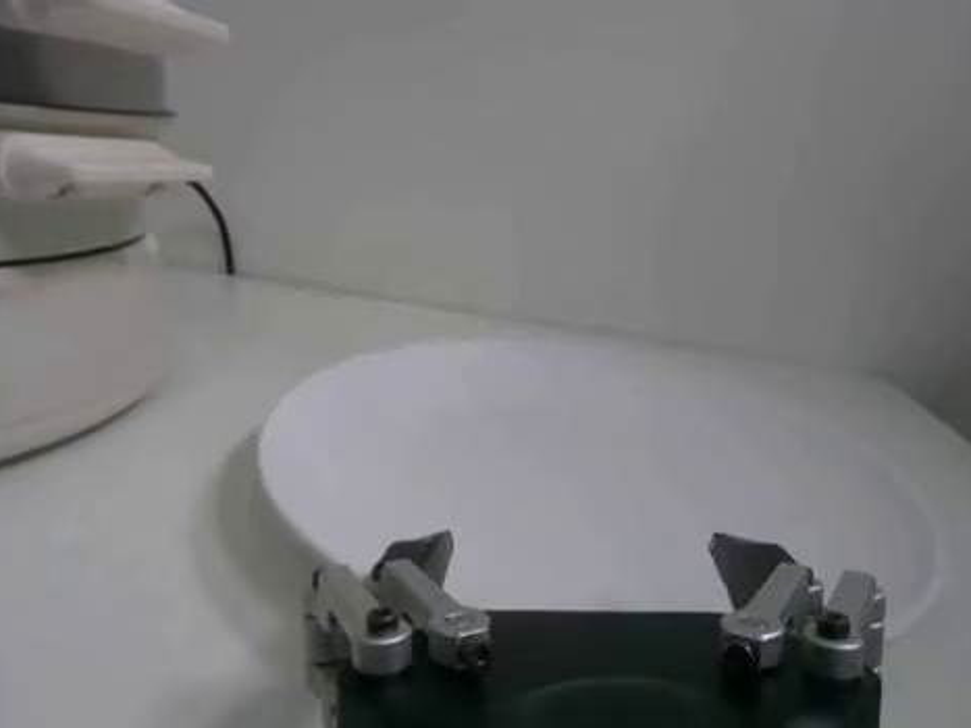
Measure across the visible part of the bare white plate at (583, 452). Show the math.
Actual span ≈ 29.8 cm
Edges: (261, 457), (917, 500)
Span in pixels = √((917 − 261)² + (500 − 457)²) = 657 px
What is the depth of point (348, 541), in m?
0.26
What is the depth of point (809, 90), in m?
0.56
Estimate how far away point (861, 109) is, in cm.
56.5
